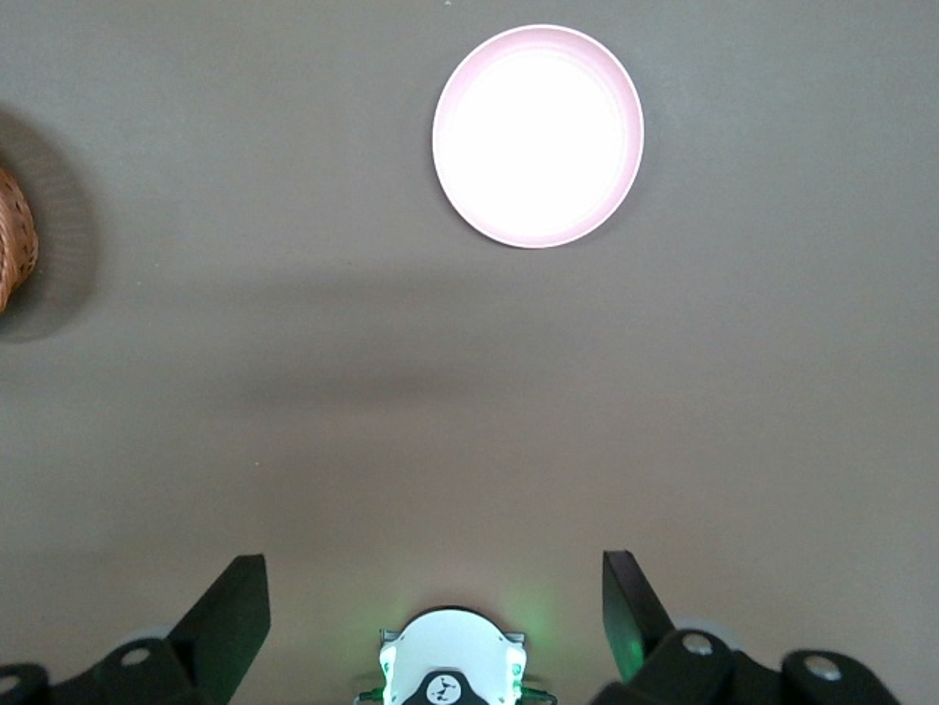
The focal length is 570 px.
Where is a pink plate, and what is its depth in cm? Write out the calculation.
Position in the image: (539, 110)
Endpoints: (433, 136), (643, 136)
Apparent size = 643 - 433 = 210 px
Physical size ≈ 19.6 cm
Depth = focal length * physical size / apparent size = 570 * 19.6 / 210 = 53.2 cm
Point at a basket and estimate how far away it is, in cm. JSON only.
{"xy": [18, 228], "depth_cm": 56.5}
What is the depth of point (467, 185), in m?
0.55
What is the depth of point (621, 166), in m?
0.54
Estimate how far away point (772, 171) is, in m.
0.55
